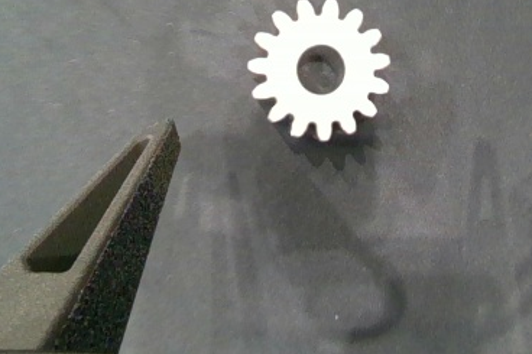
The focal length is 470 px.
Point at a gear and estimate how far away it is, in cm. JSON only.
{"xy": [318, 31], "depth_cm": 14.0}
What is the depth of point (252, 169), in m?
0.164
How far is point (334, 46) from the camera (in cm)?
14.1
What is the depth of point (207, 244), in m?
0.163
